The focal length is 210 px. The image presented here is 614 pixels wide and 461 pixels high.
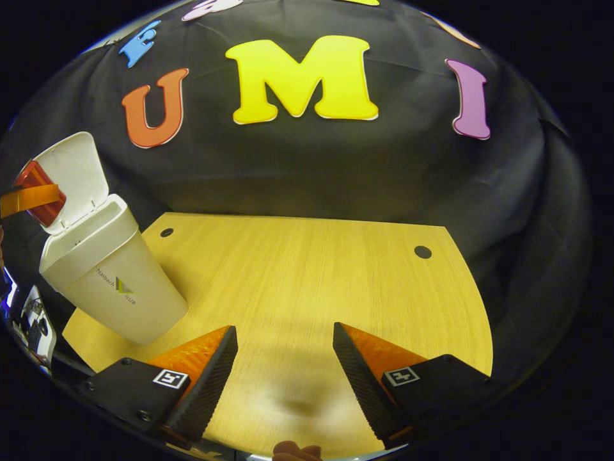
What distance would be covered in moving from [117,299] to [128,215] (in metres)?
0.155

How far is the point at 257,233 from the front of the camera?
600mm

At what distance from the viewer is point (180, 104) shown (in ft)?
1.321

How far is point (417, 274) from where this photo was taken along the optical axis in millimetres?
450

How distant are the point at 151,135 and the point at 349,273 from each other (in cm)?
75.9

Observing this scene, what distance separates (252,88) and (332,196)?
40.7 centimetres

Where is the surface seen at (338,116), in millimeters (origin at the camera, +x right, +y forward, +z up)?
(82, 424, 312)

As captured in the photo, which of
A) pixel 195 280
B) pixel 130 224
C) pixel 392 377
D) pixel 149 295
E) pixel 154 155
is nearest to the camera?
pixel 392 377

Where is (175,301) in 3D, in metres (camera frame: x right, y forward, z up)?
(-0.257, 0.325, -0.159)

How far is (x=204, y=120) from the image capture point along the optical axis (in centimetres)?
43.7

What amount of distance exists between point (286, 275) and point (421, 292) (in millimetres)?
321

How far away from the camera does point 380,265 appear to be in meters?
0.484

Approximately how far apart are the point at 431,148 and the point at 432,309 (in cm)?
45.0

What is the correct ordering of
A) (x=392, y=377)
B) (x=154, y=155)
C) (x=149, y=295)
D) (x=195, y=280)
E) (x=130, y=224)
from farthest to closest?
1. (x=154, y=155)
2. (x=195, y=280)
3. (x=149, y=295)
4. (x=130, y=224)
5. (x=392, y=377)

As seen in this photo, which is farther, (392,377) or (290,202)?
(290,202)

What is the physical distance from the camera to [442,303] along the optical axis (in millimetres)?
368

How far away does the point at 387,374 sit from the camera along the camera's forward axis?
69 millimetres

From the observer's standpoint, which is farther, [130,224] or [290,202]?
[290,202]

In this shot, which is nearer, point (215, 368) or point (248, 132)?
point (215, 368)

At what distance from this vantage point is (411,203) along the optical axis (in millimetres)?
572

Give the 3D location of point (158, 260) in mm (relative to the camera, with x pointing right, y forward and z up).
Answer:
(-436, 490, -98)

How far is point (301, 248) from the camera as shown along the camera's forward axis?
54.1 centimetres

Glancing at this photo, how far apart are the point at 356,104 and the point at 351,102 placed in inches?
0.52
